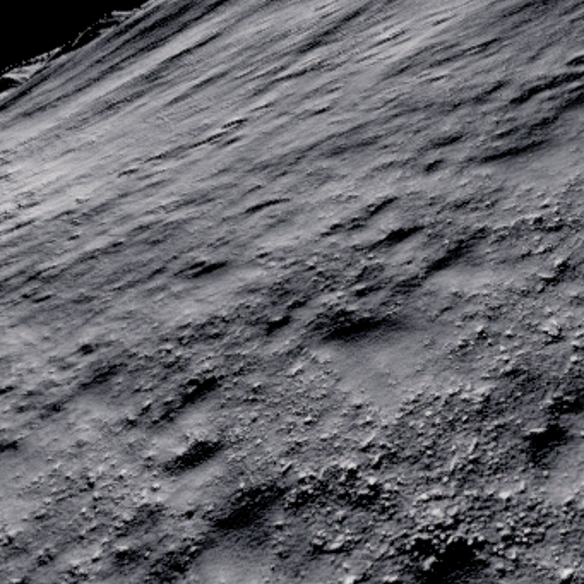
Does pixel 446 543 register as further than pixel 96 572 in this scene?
No

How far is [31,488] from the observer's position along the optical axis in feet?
26.2

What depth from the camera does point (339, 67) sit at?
56.5 feet

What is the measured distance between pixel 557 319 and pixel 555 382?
0.83 meters

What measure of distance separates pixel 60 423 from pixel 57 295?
180 inches

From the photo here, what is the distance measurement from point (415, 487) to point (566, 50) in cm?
961

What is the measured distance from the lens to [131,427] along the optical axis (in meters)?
8.04

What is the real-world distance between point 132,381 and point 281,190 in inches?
197

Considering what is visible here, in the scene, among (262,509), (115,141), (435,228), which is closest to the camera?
(262,509)

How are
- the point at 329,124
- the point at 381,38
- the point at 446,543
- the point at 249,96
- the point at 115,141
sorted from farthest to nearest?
the point at 115,141, the point at 249,96, the point at 381,38, the point at 329,124, the point at 446,543

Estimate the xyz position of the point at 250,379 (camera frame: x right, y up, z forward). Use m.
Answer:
(-0.51, -1.09, 7.59)

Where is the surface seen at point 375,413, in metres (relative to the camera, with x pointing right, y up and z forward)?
(0.94, -1.28, 6.18)

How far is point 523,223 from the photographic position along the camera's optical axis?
23.7 feet

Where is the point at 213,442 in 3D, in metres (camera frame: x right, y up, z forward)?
(-0.90, -1.74, 7.08)

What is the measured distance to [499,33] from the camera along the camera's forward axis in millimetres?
12876

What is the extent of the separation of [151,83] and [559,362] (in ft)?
120

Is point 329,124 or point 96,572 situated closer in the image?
point 96,572

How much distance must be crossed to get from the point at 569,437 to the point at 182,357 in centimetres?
557

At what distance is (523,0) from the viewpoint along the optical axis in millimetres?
13849

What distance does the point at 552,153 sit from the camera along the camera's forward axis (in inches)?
318

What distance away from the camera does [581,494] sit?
181 inches

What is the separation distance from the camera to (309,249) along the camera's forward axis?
9.33m

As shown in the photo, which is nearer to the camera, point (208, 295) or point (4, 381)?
point (208, 295)
